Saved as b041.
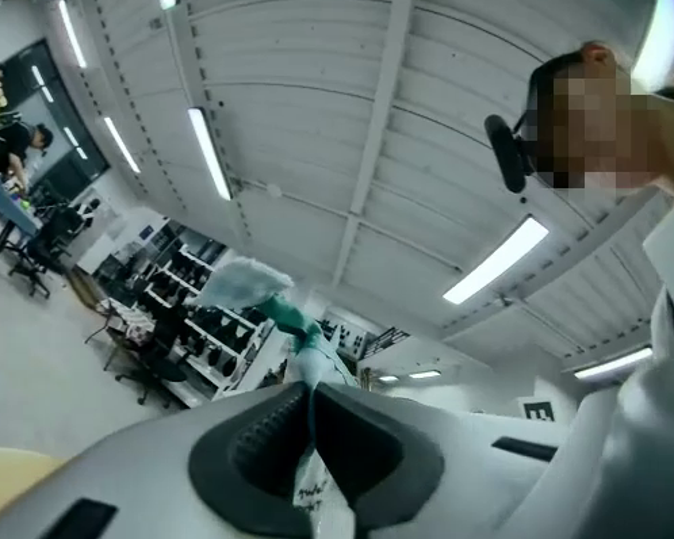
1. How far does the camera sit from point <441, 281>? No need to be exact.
Roughly 257 cm from the viewpoint.
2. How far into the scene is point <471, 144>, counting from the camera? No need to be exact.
Estimated at 132 cm.
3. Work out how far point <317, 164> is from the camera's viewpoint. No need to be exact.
Point <317, 164> sits about 203 cm away.
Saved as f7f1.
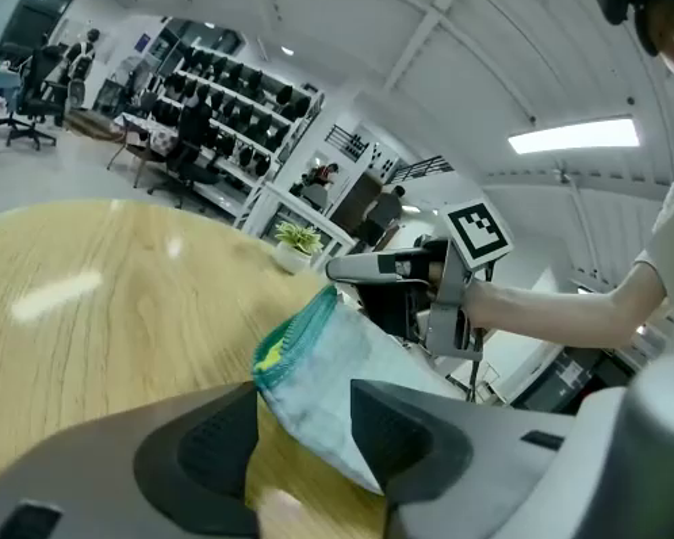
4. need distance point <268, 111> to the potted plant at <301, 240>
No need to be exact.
My estimate is 260 cm.
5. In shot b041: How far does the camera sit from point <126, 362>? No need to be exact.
About 167 cm.
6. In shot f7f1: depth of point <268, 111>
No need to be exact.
Roughly 201 cm from the viewpoint.
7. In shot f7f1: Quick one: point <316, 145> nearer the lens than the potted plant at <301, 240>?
No
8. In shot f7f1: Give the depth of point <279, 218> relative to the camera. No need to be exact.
Roughly 288 cm from the viewpoint.
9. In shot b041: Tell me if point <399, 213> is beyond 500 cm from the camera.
No
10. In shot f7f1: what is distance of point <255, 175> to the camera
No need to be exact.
Maybe 233 cm.
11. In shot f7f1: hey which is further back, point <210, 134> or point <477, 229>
It's point <210, 134>.
